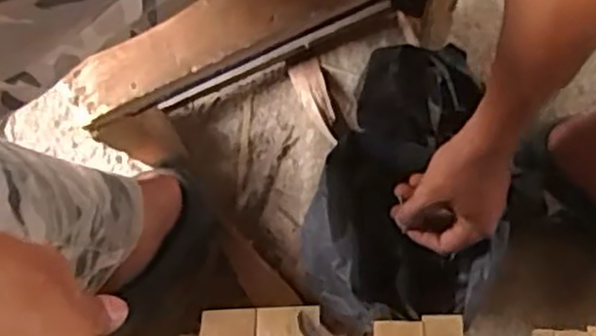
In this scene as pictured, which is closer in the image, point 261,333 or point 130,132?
point 261,333

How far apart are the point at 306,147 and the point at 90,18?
0.396 meters

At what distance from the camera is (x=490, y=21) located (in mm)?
740

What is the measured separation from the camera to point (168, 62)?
21.43 inches

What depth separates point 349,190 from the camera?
0.646m

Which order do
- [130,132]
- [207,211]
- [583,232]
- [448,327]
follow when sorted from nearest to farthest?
[448,327] → [130,132] → [583,232] → [207,211]

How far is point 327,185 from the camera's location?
2.097 feet

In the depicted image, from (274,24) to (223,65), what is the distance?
4.8 centimetres

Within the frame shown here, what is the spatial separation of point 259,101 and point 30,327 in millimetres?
527

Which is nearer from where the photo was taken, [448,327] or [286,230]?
[448,327]

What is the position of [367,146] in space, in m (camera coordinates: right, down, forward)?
(0.062, -0.020, 0.661)

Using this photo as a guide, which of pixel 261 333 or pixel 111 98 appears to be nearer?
pixel 261 333

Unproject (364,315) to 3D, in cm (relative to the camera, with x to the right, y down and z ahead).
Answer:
(5.4, 12.0, 60.2)

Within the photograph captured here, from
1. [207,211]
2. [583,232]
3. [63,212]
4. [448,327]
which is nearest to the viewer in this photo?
[448,327]

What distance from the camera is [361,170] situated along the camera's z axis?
0.656m

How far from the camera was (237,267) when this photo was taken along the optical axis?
70.9 centimetres

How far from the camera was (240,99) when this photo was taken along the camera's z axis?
76.7 centimetres

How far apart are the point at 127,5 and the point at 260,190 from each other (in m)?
0.390

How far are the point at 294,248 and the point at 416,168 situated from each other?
0.148 m

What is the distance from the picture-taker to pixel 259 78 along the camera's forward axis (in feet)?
2.523

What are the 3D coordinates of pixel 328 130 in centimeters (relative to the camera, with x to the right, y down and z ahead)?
(3.0, -3.7, 72.2)

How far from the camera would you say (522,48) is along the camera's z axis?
1.512 feet

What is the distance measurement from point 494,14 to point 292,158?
0.822 feet
